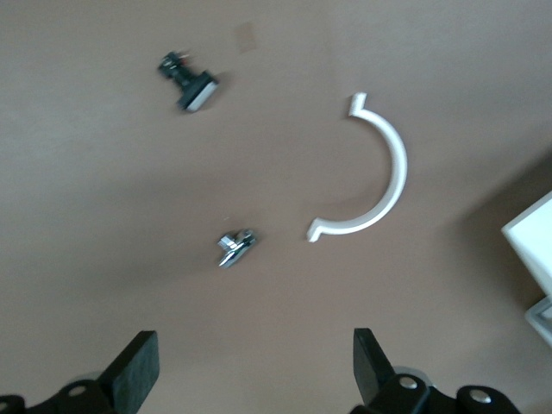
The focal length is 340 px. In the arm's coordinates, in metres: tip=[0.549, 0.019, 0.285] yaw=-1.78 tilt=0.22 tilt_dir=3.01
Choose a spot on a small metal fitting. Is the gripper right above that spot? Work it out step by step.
Small metal fitting: pixel (235, 245)
Going straight down, the gripper lands at: (266, 191)
Offset right in the image ≈ -0.044 m
Offset up in the image ≈ -0.069 m
Image right, in the arm's axes = (cos(yaw), sin(yaw)) = (cos(-1.78), sin(-1.78)) = (-0.208, -0.978)
Image up, in the arm's axes = (-sin(yaw), cos(yaw)) = (0.978, -0.208)
Move = offset right × image right + offset up × image up = -0.044 × (-0.208, -0.978) + (-0.069) × (0.978, -0.208) = (-0.058, 0.057) m
New position = tip + move = (0.549, 0.019) + (-0.058, 0.057) = (0.491, 0.076) m
Length of the move = √((-0.058)² + 0.057²) = 0.081 m
Lined up (within 0.02 m)? 0.081 ≥ 0.02, so no
